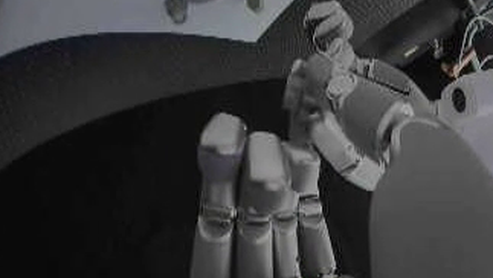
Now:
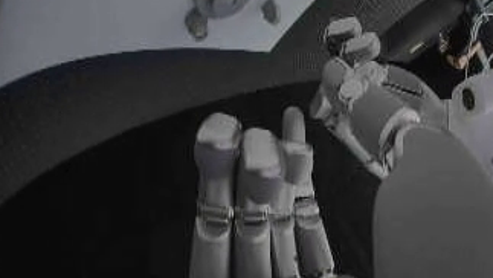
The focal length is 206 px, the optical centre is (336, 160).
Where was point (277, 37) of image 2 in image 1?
[262, 27]
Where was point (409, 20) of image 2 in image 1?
[404, 23]
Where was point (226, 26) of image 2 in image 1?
[207, 12]
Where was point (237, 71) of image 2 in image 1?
[221, 60]
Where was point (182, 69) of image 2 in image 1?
[163, 54]
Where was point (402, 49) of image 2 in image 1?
[396, 53]
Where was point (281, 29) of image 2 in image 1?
[267, 19]
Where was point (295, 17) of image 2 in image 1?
[281, 8]
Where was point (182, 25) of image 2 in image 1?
[162, 8]
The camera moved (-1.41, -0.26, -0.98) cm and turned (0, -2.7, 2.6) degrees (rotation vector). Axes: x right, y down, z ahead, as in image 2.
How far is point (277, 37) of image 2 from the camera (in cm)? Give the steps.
Same point in image 1: (262, 27)
Lens distortion: too large to triangulate
Depth ≈ 29.5 cm
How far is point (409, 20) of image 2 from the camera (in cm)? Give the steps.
Same point in image 1: (404, 23)
Lens distortion: too large to triangulate
Depth ≈ 110.3 cm
